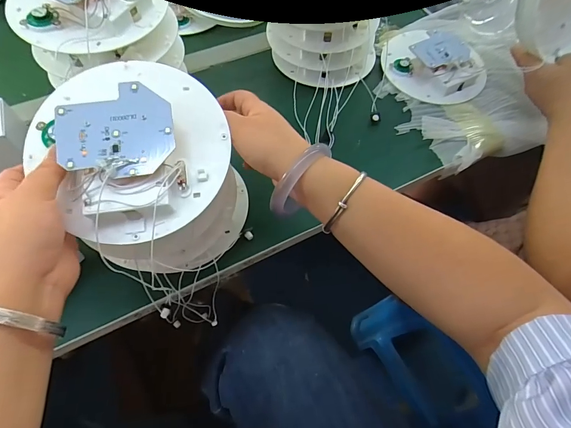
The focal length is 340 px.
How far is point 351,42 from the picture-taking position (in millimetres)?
429

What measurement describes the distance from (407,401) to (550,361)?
29.21 inches

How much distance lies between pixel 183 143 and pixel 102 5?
17.5cm

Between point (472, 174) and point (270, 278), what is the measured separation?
0.685m

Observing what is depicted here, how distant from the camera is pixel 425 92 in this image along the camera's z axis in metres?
0.460

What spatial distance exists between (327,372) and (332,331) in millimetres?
716

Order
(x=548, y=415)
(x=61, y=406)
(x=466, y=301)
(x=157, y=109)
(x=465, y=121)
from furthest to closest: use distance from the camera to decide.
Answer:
(x=61, y=406), (x=465, y=121), (x=157, y=109), (x=466, y=301), (x=548, y=415)

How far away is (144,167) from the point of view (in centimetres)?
24.8

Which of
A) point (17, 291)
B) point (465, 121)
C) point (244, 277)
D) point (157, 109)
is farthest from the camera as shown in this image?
point (244, 277)

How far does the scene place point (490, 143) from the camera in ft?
1.406

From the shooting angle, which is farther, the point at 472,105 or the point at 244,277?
the point at 244,277

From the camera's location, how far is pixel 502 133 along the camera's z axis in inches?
16.75

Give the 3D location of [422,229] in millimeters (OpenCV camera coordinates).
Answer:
(102, 11, 251)

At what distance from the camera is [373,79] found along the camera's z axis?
0.484 metres

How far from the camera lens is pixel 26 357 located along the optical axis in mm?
202

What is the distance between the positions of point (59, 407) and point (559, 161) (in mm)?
1116

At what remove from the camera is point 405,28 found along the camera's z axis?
1.707 feet

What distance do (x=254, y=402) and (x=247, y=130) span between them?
0.290 meters

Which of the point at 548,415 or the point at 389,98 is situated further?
the point at 389,98

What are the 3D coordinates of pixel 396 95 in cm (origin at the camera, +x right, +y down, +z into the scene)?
(15.3, -16.4, 46.5)

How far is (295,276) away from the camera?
1117 millimetres

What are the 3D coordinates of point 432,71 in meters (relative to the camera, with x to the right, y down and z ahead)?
(0.200, -0.193, 0.455)

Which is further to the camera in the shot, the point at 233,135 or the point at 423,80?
the point at 423,80
